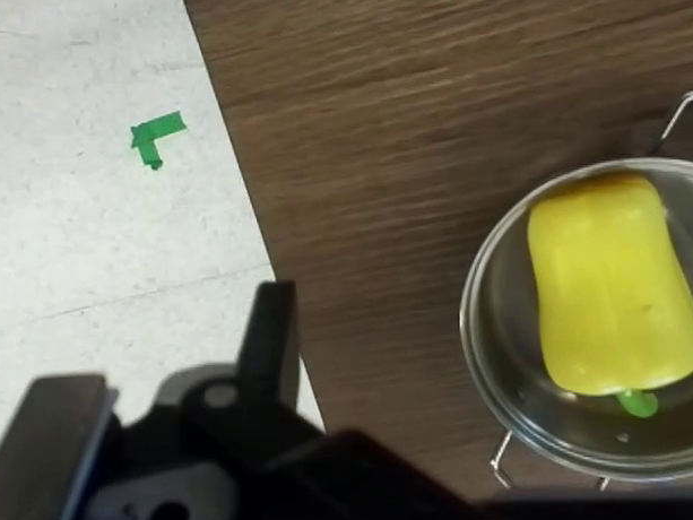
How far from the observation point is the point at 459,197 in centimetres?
27.2

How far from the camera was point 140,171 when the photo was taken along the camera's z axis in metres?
1.114

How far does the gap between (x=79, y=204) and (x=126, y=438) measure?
109.1cm

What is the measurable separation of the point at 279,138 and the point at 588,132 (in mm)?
101

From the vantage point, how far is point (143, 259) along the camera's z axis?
1.162 meters

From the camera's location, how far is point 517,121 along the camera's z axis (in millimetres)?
259

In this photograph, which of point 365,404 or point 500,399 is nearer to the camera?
point 500,399

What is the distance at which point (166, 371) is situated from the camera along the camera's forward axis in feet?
4.004

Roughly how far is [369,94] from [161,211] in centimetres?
89.9

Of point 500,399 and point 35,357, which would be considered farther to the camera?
point 35,357

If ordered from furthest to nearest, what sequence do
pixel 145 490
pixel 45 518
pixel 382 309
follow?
pixel 382 309, pixel 145 490, pixel 45 518

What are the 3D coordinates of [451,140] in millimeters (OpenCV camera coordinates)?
(34, -39, 266)

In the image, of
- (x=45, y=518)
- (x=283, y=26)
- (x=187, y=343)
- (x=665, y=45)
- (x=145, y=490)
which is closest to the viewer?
(x=45, y=518)

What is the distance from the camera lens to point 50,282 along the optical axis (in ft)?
3.945

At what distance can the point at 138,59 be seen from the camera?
1.057m

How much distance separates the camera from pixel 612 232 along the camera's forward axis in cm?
21.1

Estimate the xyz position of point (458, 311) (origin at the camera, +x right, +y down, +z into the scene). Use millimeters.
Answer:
(39, 18, 284)

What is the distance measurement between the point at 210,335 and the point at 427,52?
96.6 centimetres

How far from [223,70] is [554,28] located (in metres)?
0.109

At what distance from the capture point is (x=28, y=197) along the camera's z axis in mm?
1162

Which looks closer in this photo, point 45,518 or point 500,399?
point 45,518

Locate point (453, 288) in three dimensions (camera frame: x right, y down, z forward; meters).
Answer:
(0.037, 0.010, 0.282)

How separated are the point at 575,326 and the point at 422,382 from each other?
91 millimetres
